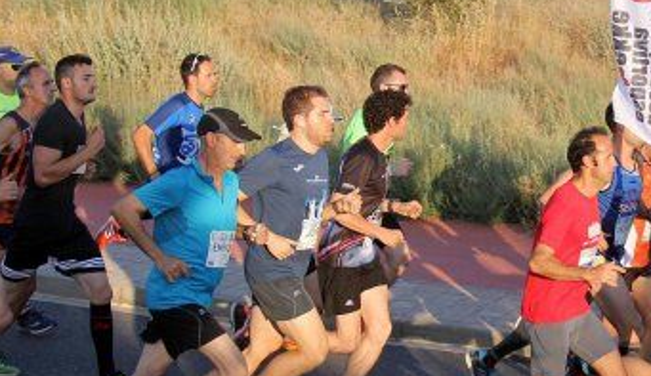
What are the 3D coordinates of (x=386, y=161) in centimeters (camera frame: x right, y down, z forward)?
(32, -14, 773)

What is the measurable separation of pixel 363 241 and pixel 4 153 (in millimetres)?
2323

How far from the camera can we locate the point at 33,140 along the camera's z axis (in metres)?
8.27

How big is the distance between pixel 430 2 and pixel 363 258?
14.1 metres

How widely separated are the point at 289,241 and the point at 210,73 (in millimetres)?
2243

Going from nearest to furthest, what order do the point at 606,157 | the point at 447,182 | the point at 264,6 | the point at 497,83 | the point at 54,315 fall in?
the point at 606,157 → the point at 54,315 → the point at 447,182 → the point at 497,83 → the point at 264,6

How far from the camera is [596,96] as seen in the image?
1545 centimetres

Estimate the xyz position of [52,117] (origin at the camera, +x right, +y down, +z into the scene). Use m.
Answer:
(-1.49, -0.39, 8.28)

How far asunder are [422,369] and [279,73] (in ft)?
29.5

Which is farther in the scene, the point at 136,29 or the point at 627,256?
the point at 136,29

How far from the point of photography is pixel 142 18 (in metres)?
18.8

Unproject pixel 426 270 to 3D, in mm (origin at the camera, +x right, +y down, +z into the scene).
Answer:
(767, 623, 11162)

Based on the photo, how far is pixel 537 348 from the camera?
6672 millimetres

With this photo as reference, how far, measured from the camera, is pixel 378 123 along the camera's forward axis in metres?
7.57

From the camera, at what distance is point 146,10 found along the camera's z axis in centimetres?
2025

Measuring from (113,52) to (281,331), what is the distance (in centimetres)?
1073

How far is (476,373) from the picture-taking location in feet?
26.2

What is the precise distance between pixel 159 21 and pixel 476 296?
353 inches

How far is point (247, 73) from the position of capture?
1734cm

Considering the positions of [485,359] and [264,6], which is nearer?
[485,359]

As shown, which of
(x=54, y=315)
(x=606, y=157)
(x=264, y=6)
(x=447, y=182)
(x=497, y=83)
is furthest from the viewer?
(x=264, y=6)

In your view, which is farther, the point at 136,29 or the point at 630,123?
the point at 136,29

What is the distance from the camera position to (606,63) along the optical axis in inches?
697
